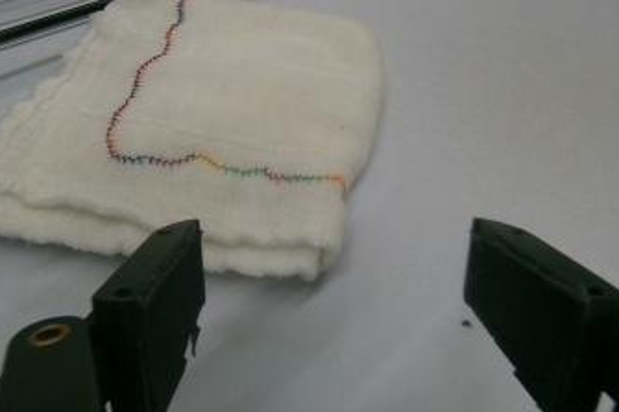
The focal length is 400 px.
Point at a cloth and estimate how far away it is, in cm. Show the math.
Position in the image: (206, 139)
Edge pixels: (19, 103), (367, 158)
Apparent size = sqrt((367 - 19)**2 + (158 - 103)**2) = 352 px
Real size ~ 13.8 cm
Distance = focal length * real size / apparent size = 400 * 13.8 / 352 = 15.7 cm
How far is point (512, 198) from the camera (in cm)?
17.0
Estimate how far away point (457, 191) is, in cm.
16.9
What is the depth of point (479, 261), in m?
0.09
